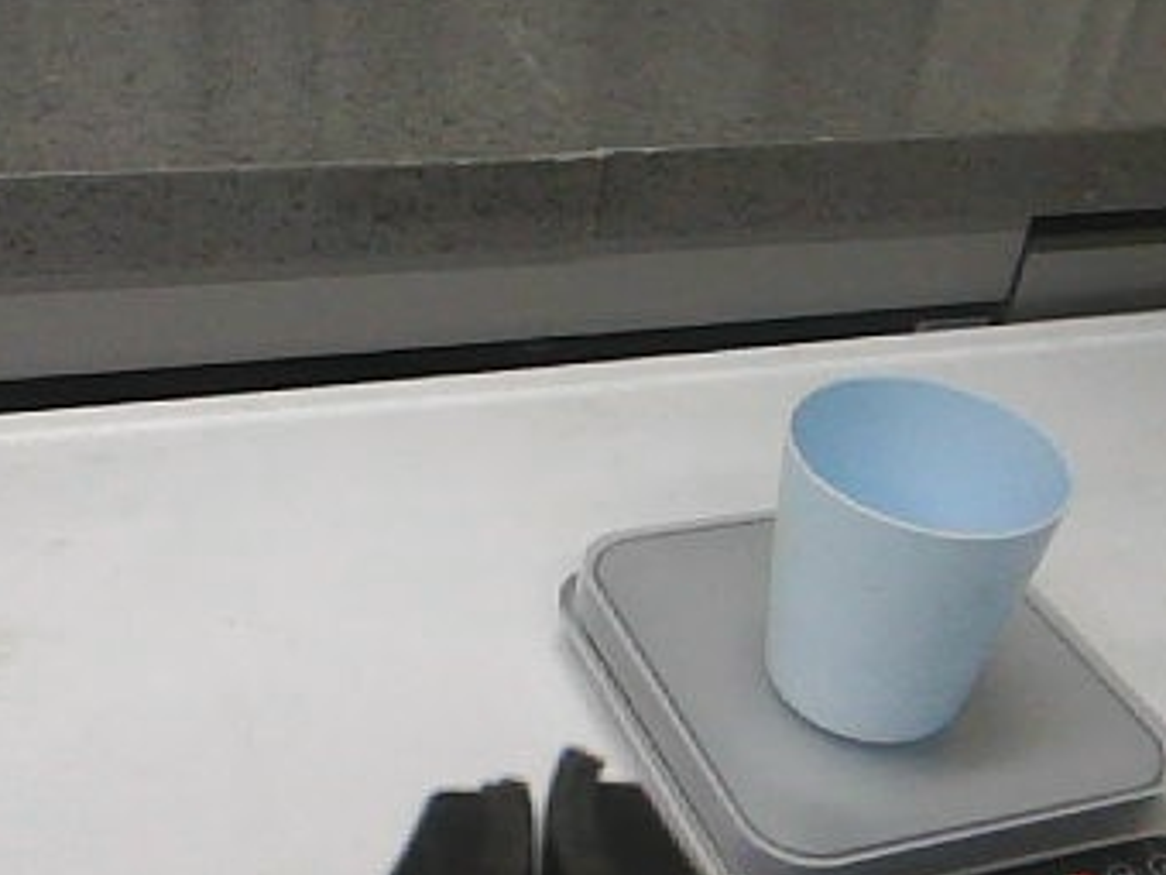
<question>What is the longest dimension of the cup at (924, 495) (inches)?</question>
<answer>4.0</answer>
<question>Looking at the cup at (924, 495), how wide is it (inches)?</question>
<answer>2.5</answer>
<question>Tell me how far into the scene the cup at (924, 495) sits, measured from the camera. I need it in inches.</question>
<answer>18.8</answer>
